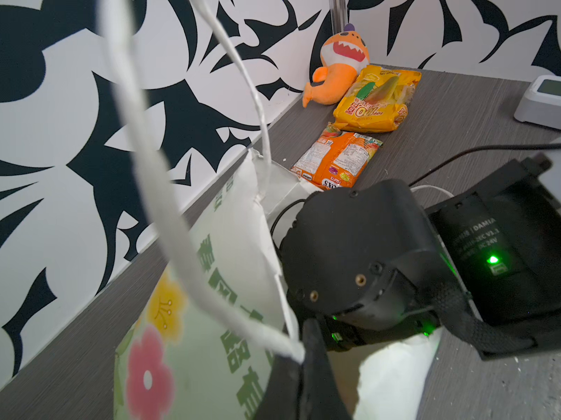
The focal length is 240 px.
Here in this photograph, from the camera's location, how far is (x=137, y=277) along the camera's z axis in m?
0.451

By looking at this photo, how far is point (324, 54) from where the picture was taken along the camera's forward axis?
567 mm

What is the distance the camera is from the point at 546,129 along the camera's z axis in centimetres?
36.3

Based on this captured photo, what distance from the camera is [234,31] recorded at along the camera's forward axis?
0.481 m

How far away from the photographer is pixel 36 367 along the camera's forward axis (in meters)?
0.411

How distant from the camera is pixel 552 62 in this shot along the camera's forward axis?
1.418ft

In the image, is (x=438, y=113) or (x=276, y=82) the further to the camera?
(x=276, y=82)

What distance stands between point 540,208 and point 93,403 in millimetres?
515

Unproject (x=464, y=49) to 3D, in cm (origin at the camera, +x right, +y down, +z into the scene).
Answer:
(44.6, -36.3, 51.9)

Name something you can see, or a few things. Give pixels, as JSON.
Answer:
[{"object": "flower", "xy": [149, 378]}, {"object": "white cord handle", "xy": [172, 233]}]

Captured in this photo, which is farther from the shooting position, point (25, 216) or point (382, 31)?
point (382, 31)

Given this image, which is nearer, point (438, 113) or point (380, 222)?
point (380, 222)

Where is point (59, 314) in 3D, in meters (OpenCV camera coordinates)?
(-0.384, 0.170, 0.452)

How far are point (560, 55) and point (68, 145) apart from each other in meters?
0.907

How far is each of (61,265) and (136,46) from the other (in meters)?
0.359

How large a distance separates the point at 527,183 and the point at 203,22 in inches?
20.65

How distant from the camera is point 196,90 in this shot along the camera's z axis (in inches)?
18.60

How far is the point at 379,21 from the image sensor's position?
0.601m
